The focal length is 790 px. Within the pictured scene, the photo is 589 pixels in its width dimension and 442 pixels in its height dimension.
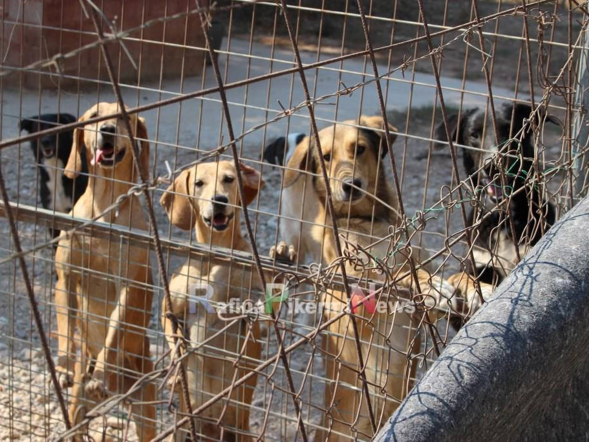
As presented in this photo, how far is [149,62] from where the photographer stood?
9.45m

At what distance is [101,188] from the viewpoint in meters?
4.06

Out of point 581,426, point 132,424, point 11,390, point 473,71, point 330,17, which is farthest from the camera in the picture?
point 330,17

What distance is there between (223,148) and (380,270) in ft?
1.74

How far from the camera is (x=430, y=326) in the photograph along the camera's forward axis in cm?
208

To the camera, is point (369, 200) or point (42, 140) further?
point (42, 140)

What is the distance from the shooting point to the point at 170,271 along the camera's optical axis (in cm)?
546

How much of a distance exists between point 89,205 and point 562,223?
2.64 metres

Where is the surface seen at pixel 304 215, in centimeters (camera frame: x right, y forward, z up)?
(5, 406, 3)

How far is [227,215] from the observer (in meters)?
3.58

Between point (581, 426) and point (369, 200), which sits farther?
point (369, 200)

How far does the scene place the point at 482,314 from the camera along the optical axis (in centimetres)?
180

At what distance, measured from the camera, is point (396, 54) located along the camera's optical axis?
1277 cm

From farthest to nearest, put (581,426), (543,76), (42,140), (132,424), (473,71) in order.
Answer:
(473,71)
(42,140)
(132,424)
(543,76)
(581,426)

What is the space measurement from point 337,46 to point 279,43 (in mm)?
1077

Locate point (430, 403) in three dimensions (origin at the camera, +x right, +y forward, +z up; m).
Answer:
(0.27, 1.57, -0.36)

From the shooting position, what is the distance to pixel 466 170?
424 cm

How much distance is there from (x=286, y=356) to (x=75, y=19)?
285 inches

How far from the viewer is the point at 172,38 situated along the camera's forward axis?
9145 mm

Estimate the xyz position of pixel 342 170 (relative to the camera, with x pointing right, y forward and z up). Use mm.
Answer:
(223, 3638, 232)

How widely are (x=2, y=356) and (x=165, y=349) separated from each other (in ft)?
3.24

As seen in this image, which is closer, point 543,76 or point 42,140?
point 543,76

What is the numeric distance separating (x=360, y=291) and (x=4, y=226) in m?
3.92
